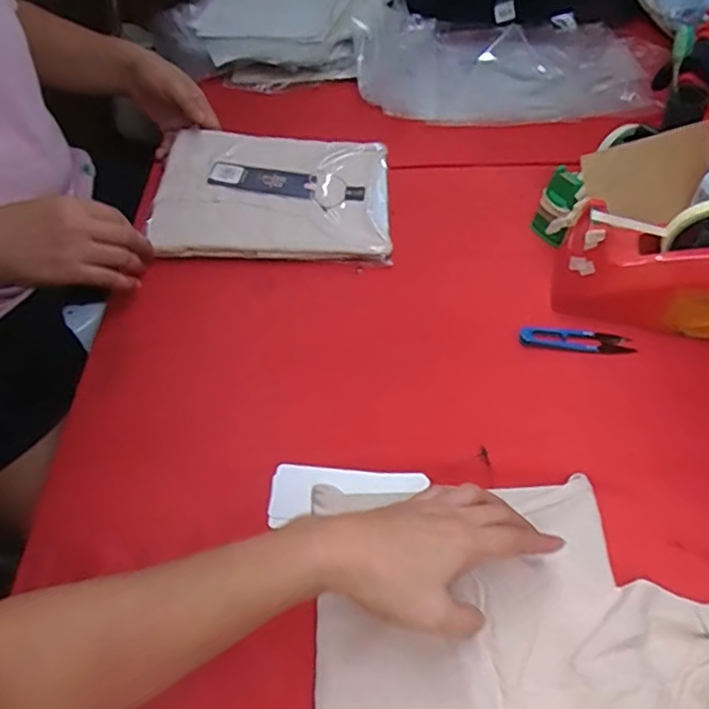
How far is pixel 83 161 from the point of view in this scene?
0.837 metres

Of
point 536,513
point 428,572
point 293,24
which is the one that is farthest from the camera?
point 293,24

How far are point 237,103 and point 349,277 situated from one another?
385mm

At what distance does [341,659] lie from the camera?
1.207 feet

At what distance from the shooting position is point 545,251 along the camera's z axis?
0.687m

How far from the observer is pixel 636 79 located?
32.71 inches

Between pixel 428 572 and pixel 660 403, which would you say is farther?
pixel 660 403

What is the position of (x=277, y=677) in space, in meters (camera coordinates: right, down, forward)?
(-0.047, 0.199, 0.364)

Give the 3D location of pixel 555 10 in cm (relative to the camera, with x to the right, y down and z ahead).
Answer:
(33.7, -57.7, 99.4)

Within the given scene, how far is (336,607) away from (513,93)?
741 millimetres

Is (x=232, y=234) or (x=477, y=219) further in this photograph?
(x=477, y=219)

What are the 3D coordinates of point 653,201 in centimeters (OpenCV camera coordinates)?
(30.5, -15.6, 60.4)

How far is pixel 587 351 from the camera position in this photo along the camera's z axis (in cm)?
54.7

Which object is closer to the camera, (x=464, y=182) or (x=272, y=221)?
(x=272, y=221)

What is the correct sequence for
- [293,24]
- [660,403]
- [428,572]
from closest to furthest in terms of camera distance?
[428,572] < [660,403] < [293,24]

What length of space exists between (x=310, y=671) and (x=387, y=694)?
5.0 centimetres

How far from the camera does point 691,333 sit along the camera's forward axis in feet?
1.786

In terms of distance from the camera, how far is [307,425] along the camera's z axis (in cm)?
64.7

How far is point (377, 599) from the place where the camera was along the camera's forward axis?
1.070 feet

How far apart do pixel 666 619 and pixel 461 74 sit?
75.2cm

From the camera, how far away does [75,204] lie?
53.0 centimetres

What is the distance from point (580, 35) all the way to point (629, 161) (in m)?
0.497

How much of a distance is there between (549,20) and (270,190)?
64.5 centimetres
